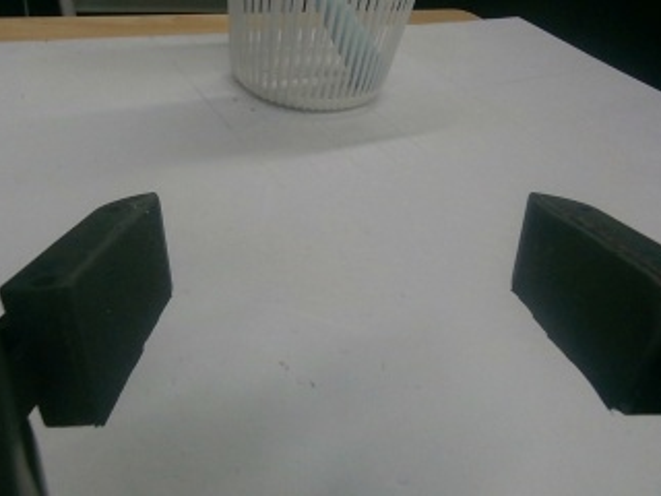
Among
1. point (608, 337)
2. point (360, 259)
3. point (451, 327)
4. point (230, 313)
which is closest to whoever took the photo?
point (608, 337)

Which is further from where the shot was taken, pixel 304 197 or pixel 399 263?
pixel 304 197

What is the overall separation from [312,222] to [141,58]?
0.708ft

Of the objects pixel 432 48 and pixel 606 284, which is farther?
pixel 432 48

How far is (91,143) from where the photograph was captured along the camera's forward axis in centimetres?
25.8

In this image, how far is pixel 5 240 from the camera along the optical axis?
0.636 feet

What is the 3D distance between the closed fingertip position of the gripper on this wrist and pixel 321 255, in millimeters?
124

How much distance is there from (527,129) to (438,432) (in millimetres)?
315

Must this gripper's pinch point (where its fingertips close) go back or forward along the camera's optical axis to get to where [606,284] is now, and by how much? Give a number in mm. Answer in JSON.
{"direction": "back", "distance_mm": 29}

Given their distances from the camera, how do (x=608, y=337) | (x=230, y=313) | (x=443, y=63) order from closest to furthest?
(x=608, y=337)
(x=230, y=313)
(x=443, y=63)

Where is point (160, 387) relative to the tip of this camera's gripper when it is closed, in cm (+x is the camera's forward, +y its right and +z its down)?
(5.6, -6.5, 5.6)

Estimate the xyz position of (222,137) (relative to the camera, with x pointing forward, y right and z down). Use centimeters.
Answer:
(28.9, -7.0, -7.2)

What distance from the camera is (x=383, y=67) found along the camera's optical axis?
0.339 metres

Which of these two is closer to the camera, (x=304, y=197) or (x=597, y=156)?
(x=304, y=197)

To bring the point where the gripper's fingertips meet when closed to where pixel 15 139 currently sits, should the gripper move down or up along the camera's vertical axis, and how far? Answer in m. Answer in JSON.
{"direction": "up", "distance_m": 0.056}

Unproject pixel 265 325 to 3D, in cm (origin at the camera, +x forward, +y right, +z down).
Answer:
(19.3, -2.8, 3.3)

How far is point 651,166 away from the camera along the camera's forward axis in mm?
397

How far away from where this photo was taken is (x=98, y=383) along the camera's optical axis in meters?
0.071

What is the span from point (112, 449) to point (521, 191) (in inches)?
11.45

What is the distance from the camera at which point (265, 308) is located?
0.653ft

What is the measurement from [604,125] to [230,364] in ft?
1.447

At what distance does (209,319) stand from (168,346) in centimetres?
2.0

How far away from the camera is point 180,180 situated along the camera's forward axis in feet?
0.821

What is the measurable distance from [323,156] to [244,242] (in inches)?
3.95

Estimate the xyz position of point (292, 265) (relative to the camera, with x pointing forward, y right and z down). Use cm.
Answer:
(22.2, -1.9, 0.9)

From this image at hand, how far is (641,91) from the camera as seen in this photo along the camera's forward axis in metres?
0.536

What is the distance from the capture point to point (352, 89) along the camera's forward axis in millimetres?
333
